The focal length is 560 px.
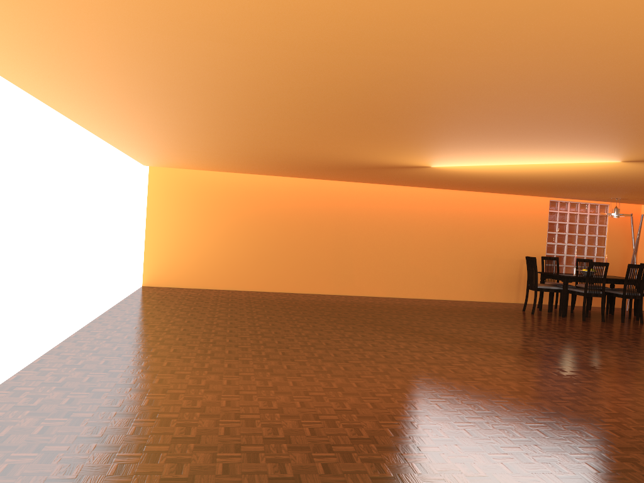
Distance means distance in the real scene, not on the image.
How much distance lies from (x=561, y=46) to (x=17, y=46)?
221 centimetres

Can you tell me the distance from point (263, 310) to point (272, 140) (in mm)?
2552

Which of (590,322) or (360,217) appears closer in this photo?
(590,322)

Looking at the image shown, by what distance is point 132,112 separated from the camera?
3.76m

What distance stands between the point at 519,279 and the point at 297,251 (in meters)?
3.64

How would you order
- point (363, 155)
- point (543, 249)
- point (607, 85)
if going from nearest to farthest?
1. point (607, 85)
2. point (363, 155)
3. point (543, 249)

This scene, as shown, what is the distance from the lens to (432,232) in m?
8.80

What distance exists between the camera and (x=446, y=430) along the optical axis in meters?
2.92

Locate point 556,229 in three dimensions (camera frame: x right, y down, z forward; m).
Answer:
(3.84, -0.20, 9.14)

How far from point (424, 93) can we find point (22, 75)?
2.09 meters

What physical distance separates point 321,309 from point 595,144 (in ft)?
13.0

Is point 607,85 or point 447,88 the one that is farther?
point 447,88

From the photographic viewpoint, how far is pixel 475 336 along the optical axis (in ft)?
19.0

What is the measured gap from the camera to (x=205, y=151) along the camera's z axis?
563 cm

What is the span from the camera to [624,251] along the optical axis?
30.6 ft

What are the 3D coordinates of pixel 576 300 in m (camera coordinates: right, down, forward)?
(4.21, 0.98, 9.23)

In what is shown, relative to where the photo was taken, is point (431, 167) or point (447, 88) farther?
point (431, 167)

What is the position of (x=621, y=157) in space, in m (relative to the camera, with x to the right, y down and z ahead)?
(2.33, -0.65, 4.34)

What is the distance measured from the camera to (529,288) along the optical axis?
8.02m

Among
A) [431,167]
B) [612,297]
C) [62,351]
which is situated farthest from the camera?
[612,297]

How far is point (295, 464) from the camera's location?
2.39 meters

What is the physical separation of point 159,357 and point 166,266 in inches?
169

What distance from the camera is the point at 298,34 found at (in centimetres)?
203
